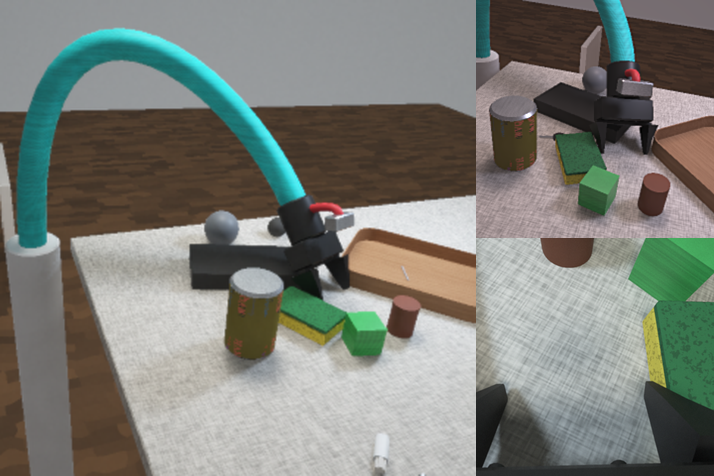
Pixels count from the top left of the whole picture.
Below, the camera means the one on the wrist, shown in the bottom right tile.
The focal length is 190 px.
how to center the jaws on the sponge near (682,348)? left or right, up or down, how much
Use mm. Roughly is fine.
Move the gripper 63 millimeters to the right and 24 millimeters up.
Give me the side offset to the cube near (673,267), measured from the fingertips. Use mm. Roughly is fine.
I'd say 63 millimeters to the right.
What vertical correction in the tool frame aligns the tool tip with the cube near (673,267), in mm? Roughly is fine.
I'd say 67 millimeters up.
